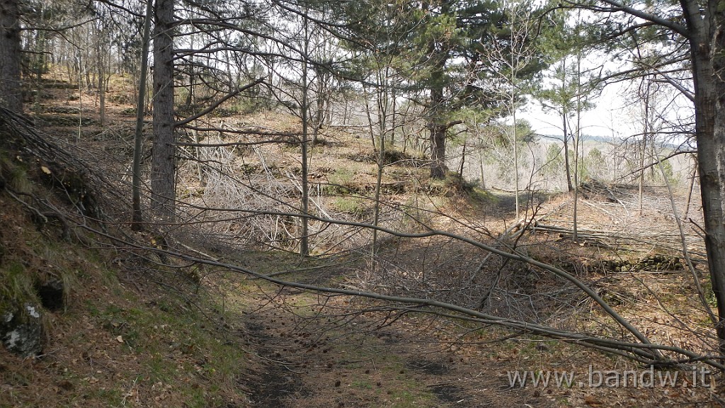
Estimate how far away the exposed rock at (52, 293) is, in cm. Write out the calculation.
Endpoints: (52, 280), (52, 311)
Real size ≈ 30.1 cm
Size in pixels = 311 − 280 = 31 px
Focal length ≈ 420 px
Depth = focal length × real size ÷ size in pixels = 420 × 30.1 ÷ 31 = 407.8 cm
